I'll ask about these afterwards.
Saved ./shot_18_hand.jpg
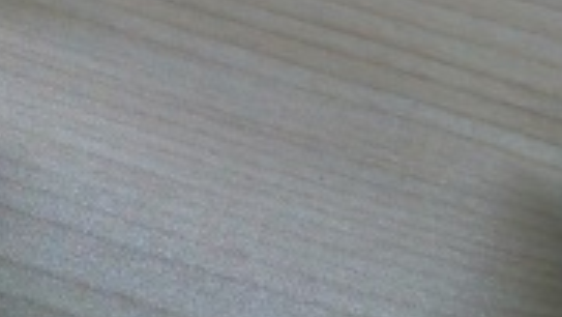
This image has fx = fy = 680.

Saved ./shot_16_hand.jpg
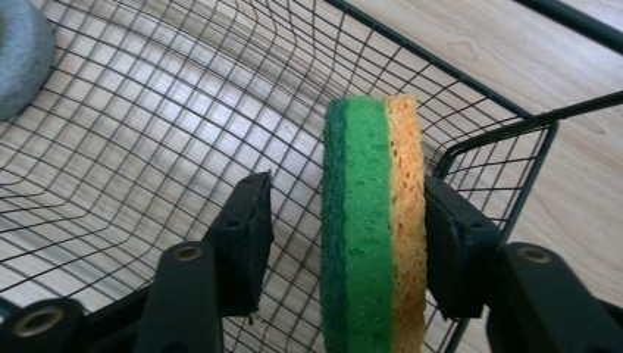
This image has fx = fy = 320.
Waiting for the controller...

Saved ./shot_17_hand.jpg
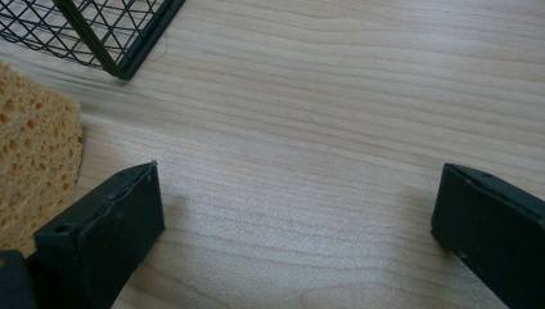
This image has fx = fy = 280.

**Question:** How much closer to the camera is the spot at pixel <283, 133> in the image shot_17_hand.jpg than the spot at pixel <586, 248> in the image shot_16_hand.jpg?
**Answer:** 0.078 m

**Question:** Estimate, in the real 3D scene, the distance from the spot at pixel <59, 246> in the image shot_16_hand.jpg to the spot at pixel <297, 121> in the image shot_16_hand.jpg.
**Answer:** 0.146 m

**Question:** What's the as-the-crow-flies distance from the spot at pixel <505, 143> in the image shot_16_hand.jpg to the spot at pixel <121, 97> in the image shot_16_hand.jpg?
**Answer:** 0.232 m

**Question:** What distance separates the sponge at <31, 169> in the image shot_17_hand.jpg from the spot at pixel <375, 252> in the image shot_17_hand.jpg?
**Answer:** 0.111 m

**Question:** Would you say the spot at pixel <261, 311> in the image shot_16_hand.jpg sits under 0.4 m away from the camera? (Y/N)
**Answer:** Y

